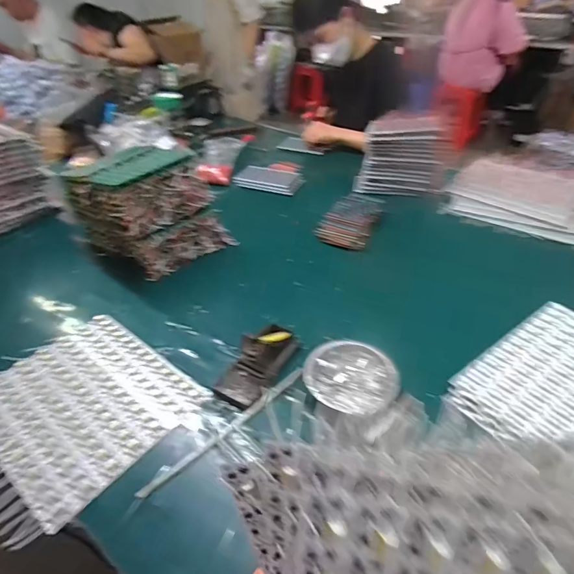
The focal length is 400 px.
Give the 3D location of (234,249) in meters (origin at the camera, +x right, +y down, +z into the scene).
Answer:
(-0.119, -0.084, 0.890)

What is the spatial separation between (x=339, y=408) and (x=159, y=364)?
0.29 m

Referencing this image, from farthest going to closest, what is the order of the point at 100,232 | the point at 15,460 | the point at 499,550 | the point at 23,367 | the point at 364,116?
the point at 364,116, the point at 100,232, the point at 23,367, the point at 15,460, the point at 499,550

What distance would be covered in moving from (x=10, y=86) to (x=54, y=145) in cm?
45.5

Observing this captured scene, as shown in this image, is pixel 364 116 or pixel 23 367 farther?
pixel 364 116

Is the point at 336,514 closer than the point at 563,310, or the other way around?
the point at 336,514

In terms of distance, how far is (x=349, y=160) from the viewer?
1309 millimetres

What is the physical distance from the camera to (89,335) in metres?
0.68

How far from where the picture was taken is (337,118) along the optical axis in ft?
5.00

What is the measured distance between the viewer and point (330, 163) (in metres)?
1.30

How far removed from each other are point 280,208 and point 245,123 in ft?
2.06

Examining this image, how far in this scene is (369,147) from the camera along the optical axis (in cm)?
104.2

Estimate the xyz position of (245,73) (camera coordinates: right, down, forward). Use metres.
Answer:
(-0.239, -1.239, 2.297)

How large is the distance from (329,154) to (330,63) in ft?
0.89

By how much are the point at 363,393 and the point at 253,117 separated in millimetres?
2035

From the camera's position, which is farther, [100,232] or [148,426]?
[100,232]

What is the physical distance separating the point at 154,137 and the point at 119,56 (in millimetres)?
929

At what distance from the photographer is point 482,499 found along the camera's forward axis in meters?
0.17

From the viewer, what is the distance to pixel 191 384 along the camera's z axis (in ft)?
1.97

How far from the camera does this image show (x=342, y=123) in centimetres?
149.7

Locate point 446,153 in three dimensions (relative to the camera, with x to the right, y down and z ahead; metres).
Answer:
(0.406, -0.340, 1.006)

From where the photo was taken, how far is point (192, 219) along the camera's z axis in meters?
0.82

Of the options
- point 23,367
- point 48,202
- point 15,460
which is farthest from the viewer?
point 48,202
